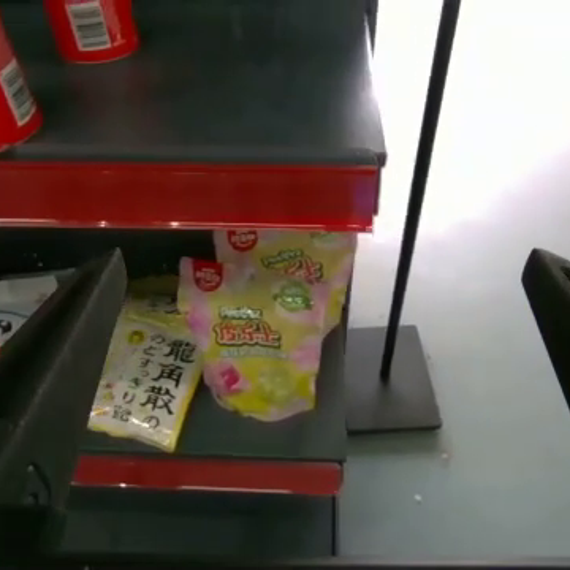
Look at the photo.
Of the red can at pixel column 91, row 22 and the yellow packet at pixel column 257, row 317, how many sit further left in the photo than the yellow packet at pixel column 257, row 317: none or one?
one
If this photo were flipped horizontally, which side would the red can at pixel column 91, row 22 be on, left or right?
right
